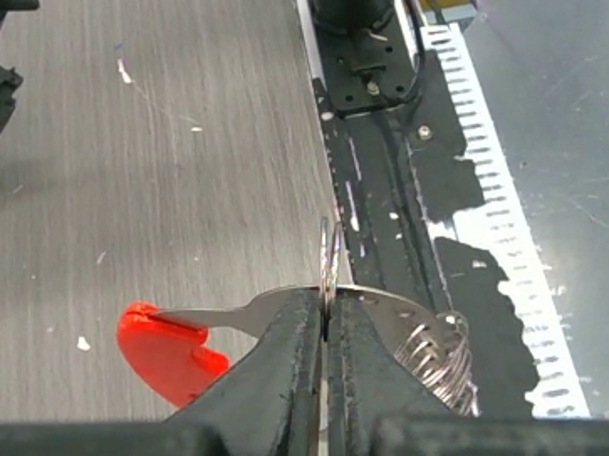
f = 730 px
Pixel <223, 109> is 0.0 centimeters above the tabletop.
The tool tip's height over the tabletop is 32.9 centimeters.
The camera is 47.0 centimeters above the tabletop.
